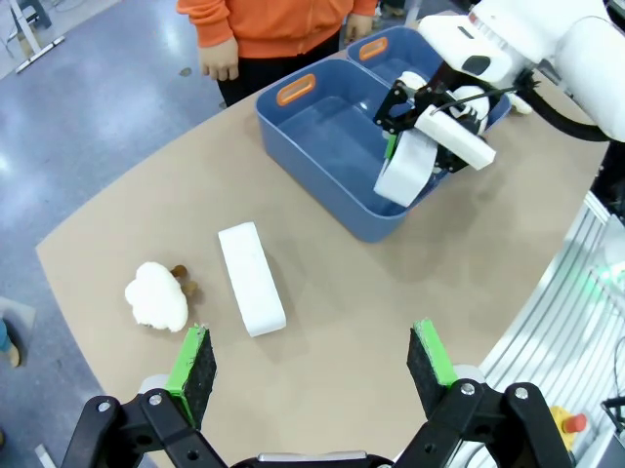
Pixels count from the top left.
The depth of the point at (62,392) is 113.4 centimeters.
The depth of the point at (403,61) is 67.7 centimeters.
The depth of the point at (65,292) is 44.9 centimeters.
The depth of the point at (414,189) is 39.5 centimeters.
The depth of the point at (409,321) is 47.0 centimeters.
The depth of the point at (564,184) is 59.9 centimeters.
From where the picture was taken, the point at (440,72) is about 31.9 centimeters away.
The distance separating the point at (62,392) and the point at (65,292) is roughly 111.8 centimeters.
